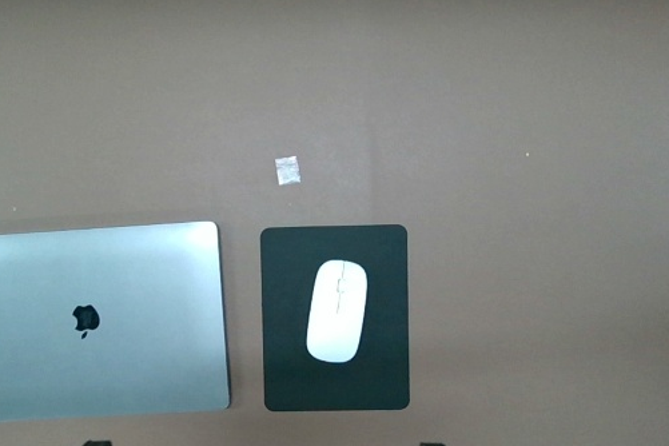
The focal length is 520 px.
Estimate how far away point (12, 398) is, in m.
0.583
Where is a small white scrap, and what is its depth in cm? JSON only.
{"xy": [286, 171], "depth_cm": 57.5}
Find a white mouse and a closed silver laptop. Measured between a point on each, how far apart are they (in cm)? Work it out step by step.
White mouse: at (338, 313), depth ≈ 56.3 cm
Closed silver laptop: at (90, 322), depth ≈ 57.4 cm
Offset in the image plane ≈ 27.5 cm
Depth offset = 57.4 − 56.3 = 1.1 cm
Straight-line distance = √(offset in the image plane² + depth offset²) = √(27.5² + 1.1²) = 27.5 cm
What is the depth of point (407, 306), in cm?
57.6
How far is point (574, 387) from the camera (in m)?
0.574
